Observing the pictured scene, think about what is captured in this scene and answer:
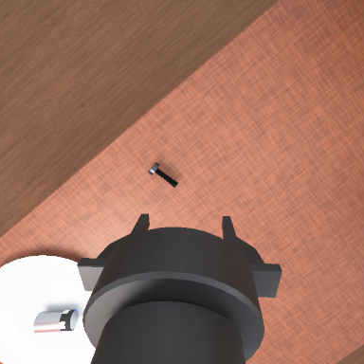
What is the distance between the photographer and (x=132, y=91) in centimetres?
110.3

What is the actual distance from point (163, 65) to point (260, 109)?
84.1cm

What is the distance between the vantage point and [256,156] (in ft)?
1.306

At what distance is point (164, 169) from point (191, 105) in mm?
115

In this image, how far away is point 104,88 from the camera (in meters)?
1.102

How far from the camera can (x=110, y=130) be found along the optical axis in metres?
1.135

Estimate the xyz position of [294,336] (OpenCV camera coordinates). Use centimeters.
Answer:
(23.0, 31.5, 46.2)

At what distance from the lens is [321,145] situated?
39.4 cm

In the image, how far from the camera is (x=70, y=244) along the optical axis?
1.399 feet

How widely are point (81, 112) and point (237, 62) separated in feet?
3.092

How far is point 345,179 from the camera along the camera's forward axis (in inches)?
15.94

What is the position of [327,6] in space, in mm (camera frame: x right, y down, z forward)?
(231, -279, 356)

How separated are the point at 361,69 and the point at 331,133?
11.2 cm

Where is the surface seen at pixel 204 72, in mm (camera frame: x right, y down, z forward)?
(37, -177, 374)

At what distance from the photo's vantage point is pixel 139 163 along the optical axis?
1.315ft

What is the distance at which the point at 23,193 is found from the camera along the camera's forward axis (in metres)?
1.190

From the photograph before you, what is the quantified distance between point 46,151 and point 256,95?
1092mm
